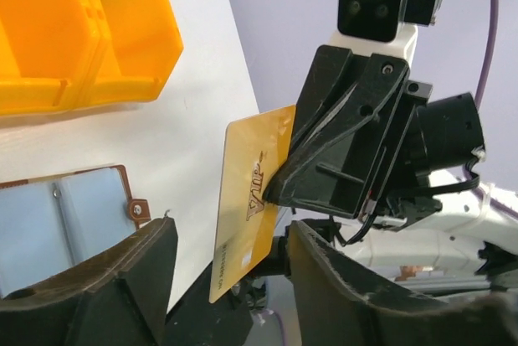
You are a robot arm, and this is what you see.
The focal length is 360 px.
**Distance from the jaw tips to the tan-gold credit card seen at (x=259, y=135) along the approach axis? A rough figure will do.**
3 cm.

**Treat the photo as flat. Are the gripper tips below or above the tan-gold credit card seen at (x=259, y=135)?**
Below.

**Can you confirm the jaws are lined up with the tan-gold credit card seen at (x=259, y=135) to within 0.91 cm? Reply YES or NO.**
NO.

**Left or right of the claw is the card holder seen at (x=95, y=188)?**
Left.

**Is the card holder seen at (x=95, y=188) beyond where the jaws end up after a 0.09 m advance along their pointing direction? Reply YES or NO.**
YES.

